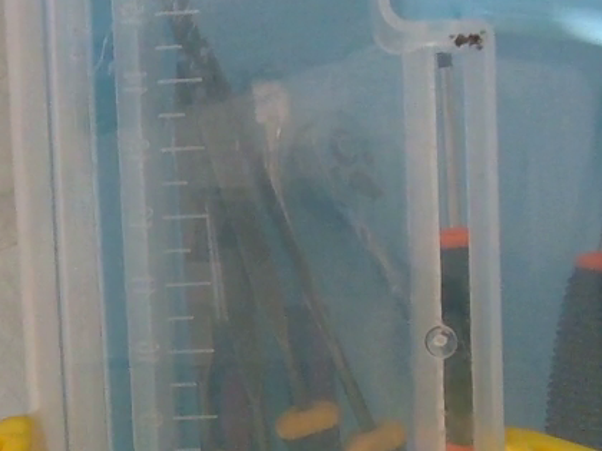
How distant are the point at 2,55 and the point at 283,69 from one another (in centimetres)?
11.3

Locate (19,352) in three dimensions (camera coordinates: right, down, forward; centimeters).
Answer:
(-9.9, 4.5, 18.9)

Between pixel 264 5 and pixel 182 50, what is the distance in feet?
0.08

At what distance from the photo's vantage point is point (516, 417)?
0.430ft

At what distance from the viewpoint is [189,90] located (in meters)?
0.13

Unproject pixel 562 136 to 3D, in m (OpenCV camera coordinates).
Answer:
(0.063, -0.021, 0.139)

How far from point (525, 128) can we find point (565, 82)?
0.01m

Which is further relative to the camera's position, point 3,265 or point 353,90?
point 3,265

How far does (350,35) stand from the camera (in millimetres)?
143

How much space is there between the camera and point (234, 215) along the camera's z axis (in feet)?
0.42

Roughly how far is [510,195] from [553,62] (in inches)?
1.30

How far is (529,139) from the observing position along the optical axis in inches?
5.52

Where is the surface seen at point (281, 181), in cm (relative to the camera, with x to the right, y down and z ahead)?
(-0.5, -1.0, 13.3)

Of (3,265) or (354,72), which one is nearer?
(354,72)

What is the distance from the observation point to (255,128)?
13.4 centimetres

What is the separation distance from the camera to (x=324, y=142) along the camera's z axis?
0.14 m

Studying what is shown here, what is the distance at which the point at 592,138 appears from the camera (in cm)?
13.8

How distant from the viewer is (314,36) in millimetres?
141

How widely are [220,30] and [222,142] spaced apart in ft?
0.09

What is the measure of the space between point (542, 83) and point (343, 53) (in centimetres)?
4.8
